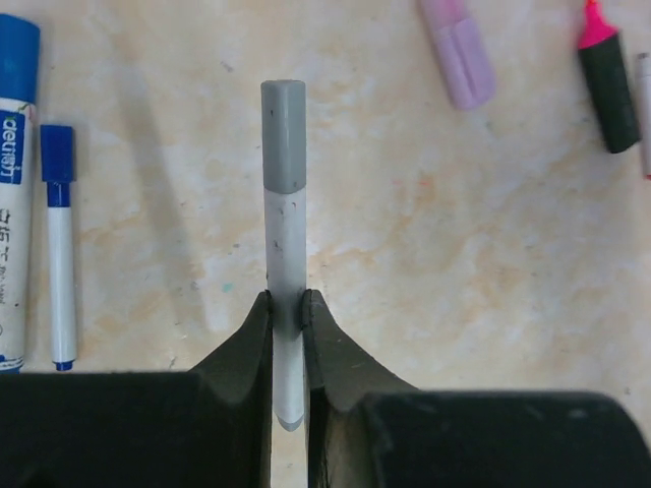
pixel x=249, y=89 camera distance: 209 mm.
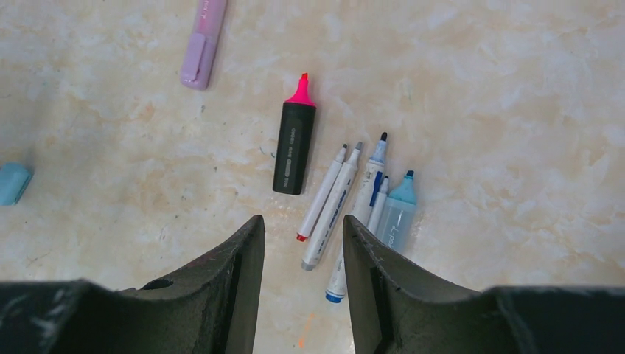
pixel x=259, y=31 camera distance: 281 mm.
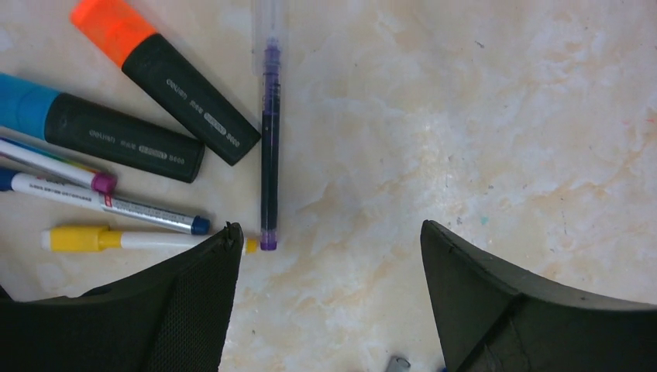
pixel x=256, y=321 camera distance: 202 mm.
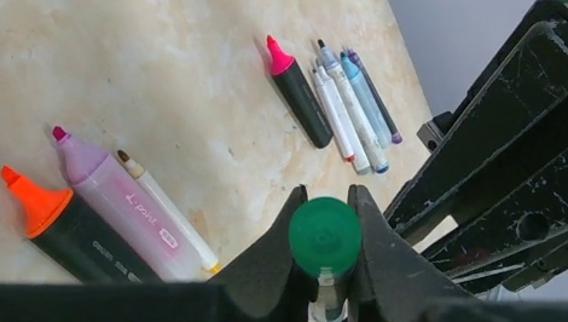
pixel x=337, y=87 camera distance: 463 mm.
